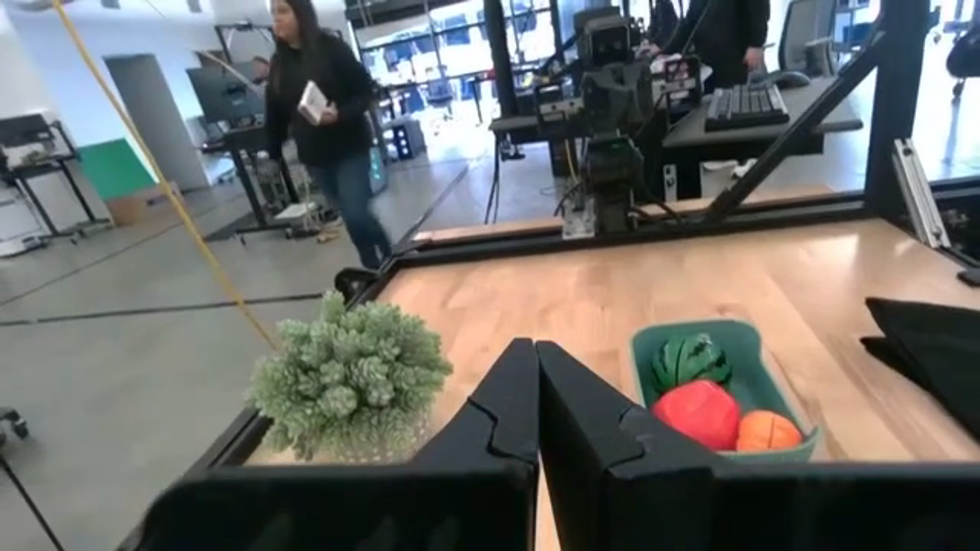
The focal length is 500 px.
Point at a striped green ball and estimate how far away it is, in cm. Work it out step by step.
Position in the image: (692, 360)
Edges: (652, 367), (725, 358)
Span in pixels = √((725 - 652)² + (367 - 358)²) = 74 px
Real span ≈ 5.4 cm
Distance = focal length · real span / span in pixels = 500 · 5.4 / 74 = 36.5 cm
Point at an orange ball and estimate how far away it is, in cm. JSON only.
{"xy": [767, 430], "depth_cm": 31.2}
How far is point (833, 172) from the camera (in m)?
0.93
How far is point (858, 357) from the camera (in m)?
0.43
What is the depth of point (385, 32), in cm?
454.9
